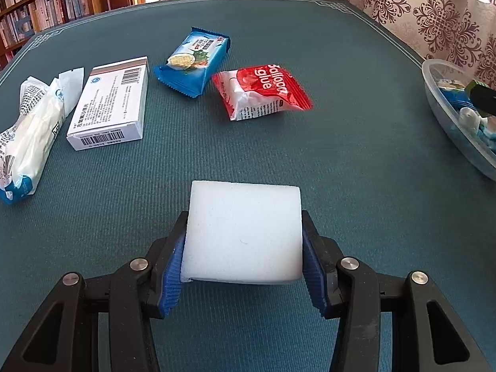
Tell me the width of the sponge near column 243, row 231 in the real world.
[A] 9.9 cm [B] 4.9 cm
B
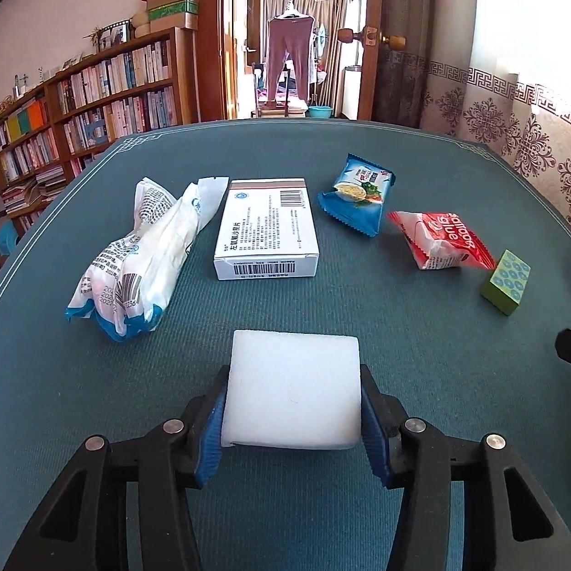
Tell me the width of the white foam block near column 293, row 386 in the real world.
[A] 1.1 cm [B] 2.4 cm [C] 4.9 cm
C
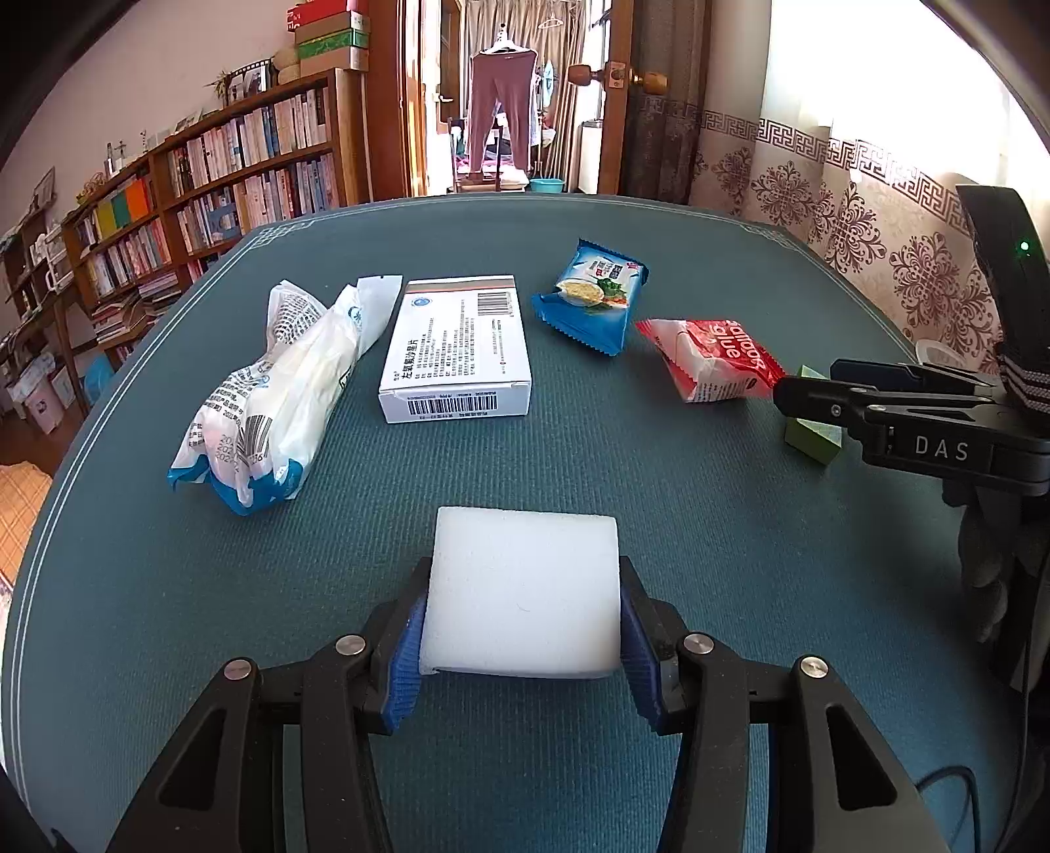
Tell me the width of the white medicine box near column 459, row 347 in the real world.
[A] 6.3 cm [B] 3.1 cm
A
